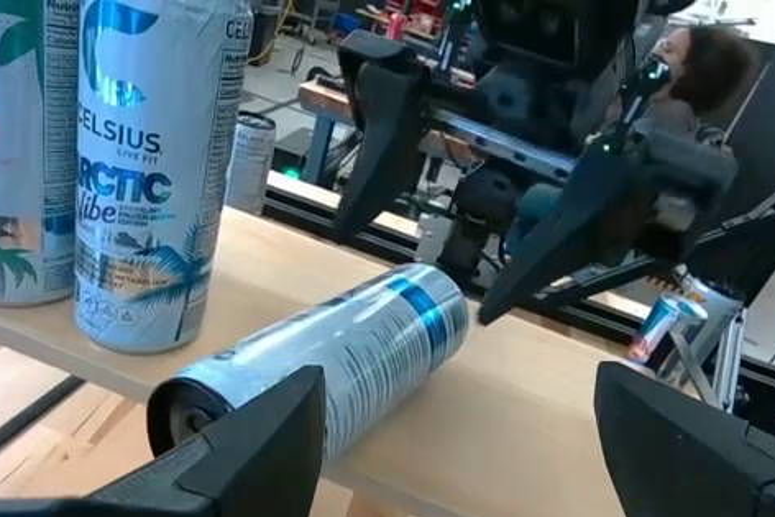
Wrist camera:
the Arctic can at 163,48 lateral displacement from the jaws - Left: 9.3 cm.
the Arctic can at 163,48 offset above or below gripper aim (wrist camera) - Up: 7.4 cm.
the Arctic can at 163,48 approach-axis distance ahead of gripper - 9.9 cm.
